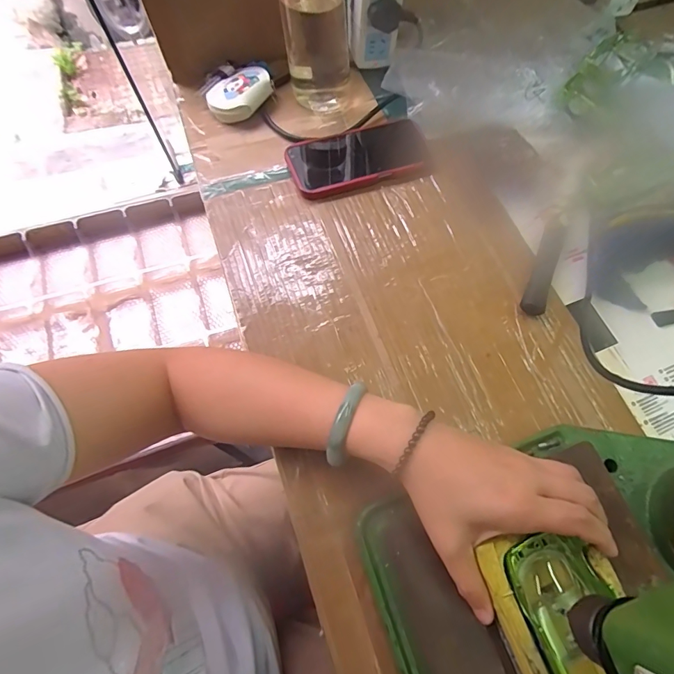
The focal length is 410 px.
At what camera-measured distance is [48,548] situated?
0.244 metres

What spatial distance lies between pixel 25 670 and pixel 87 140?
196.7cm

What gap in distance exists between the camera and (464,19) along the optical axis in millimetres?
505

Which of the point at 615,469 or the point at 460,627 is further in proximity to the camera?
the point at 615,469

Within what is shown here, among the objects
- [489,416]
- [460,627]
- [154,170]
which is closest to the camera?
[460,627]

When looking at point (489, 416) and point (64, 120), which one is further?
point (64, 120)

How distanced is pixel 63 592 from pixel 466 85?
1.972ft

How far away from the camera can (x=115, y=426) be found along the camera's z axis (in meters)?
0.313

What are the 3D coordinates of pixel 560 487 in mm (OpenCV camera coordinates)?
(145, 96, 252)

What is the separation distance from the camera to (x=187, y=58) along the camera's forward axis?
1.929 feet

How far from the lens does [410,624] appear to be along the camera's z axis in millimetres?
284

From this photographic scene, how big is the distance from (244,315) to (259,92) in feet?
0.959

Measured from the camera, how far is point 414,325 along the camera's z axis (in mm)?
404

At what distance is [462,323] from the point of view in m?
0.402

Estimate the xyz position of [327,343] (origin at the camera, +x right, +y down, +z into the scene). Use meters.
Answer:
(-0.006, 0.005, 0.396)

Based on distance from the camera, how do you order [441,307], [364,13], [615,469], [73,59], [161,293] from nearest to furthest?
[615,469]
[441,307]
[364,13]
[161,293]
[73,59]

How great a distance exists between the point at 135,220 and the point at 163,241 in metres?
0.075

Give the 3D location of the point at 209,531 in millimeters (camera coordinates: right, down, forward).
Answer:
(-142, 222, 498)

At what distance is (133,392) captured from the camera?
0.324m

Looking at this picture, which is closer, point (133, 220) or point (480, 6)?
point (480, 6)

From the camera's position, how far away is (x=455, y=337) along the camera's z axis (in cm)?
39.9

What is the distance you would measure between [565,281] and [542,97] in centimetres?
25.8

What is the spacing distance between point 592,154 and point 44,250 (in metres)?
0.911
